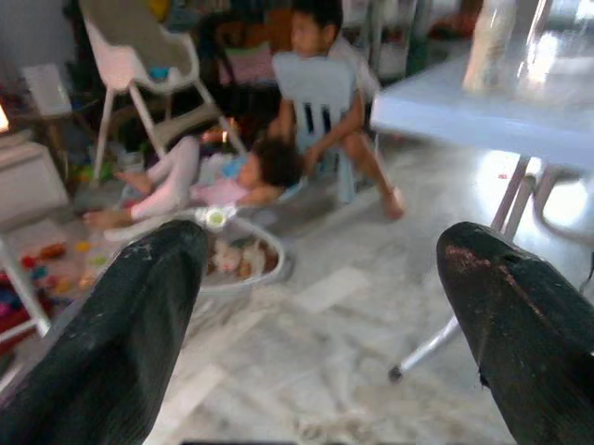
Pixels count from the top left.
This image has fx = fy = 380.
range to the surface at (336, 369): 102 cm
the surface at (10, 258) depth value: 94 cm
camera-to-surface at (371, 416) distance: 92 cm
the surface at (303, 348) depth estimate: 108 cm
